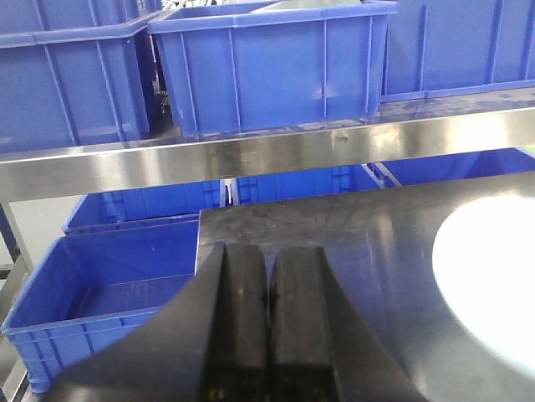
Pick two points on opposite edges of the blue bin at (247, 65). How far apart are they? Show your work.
True size ≈ 32.5 cm
Edge pixels: (164, 75), (384, 51)
Size in pixels = √((384 - 164)² + (75 - 51)²) = 221 px
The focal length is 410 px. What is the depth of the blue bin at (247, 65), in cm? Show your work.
Depth = focal length × true size / size in pixels = 410 × 32.5 / 221 = 60.3 cm
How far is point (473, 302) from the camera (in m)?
0.33
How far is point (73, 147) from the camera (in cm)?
60.0
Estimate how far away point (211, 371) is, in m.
0.07
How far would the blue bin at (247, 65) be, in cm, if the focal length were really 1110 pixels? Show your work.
Depth = focal length × true size / size in pixels = 1110 × 32.5 / 221 = 163.2 cm
